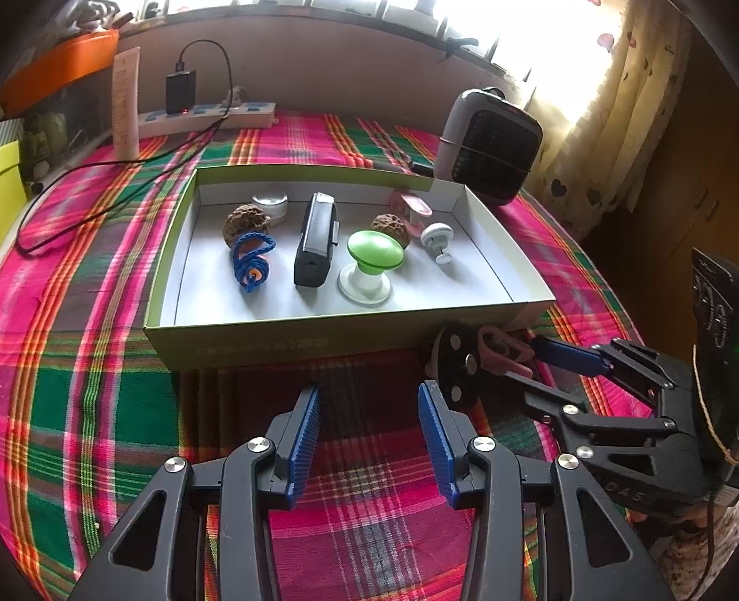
the spot at [539, 400] depth: 125 mm
pixel of the small white knob: [436, 237]
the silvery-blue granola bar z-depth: no silvery-blue granola bar visible
closer to viewer the spot at [443, 276] vs the green knob: the green knob
3D dist the spot at [454, 347] to the spot at [404, 356]: 29 mm
